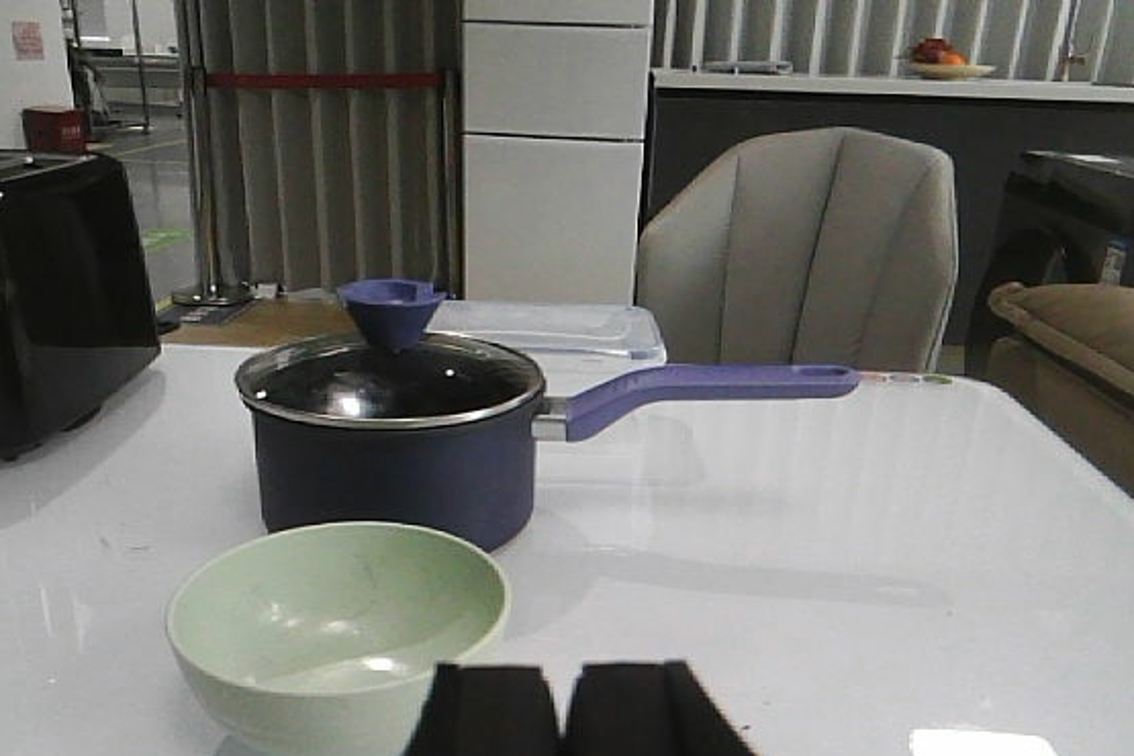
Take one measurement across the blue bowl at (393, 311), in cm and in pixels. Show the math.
True size ≈ 4.3 cm
Edge pixels: (392, 278), (392, 350)
Size in the image = 350 − 278 = 72 px
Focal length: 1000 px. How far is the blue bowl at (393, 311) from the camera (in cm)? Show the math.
Distance = focal length × true size ÷ size in the image = 1000 × 4.3 ÷ 72 = 59.7 cm
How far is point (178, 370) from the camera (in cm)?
85.9
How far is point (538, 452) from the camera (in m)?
0.72
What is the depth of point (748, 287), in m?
1.70
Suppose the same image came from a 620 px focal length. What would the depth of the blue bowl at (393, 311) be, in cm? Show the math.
Distance = focal length × true size ÷ size in the image = 620 × 4.3 ÷ 72 = 37.0 cm
